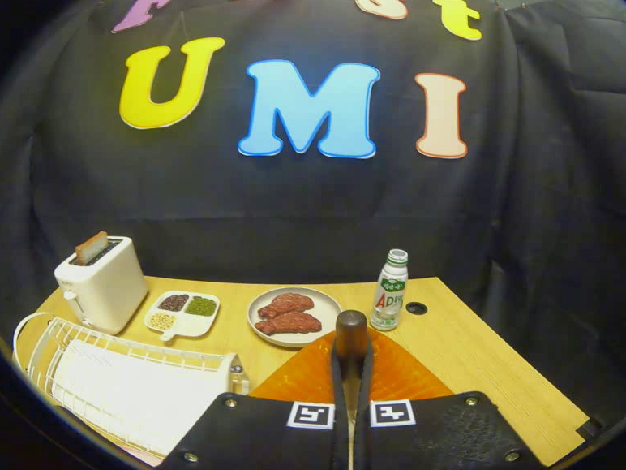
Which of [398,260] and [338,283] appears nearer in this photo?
[398,260]

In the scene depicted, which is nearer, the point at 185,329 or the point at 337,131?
the point at 185,329

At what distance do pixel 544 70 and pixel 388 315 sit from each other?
100.0cm

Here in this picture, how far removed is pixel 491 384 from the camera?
1.022 ft

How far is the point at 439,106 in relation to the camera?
2.033ft

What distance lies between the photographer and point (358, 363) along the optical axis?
4.20 inches

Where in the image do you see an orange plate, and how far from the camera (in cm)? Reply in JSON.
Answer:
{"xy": [396, 375], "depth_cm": 9.1}

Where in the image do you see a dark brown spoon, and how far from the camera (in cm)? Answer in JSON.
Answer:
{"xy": [351, 328], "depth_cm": 10.6}

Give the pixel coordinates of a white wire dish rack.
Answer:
(128, 379)

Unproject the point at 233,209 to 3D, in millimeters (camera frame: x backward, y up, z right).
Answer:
(-670, 73, -208)

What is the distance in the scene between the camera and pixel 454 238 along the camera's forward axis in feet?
2.513

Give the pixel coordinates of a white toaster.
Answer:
(100,282)

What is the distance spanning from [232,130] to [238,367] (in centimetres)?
59.0

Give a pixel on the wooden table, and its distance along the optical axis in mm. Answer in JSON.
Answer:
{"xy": [477, 363], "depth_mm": 376}

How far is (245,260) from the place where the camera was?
0.717 m

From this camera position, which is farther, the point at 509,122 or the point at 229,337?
the point at 509,122

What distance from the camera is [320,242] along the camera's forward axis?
2.386ft

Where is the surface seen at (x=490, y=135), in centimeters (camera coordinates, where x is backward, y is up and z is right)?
(-65.4, 36.6, 55.3)

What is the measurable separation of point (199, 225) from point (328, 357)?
644mm

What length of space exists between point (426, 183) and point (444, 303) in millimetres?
390

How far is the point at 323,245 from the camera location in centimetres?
73.1

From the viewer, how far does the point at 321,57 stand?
55.4 centimetres

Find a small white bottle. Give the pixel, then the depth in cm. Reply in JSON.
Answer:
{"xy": [389, 291], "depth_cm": 46.9}
